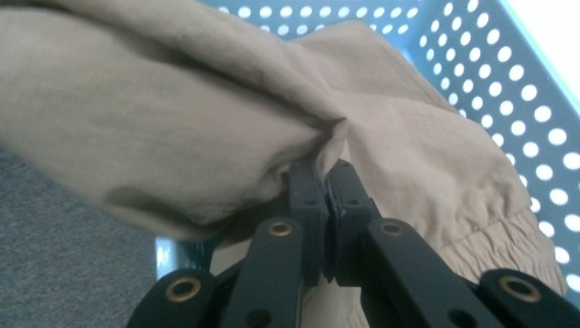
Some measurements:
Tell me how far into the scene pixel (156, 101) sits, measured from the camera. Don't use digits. Ten centimetres
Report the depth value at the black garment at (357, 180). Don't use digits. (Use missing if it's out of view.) missing
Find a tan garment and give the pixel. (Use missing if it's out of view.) (205, 115)
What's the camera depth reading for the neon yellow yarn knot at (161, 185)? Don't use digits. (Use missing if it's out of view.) missing
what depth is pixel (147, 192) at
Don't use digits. Ten centimetres
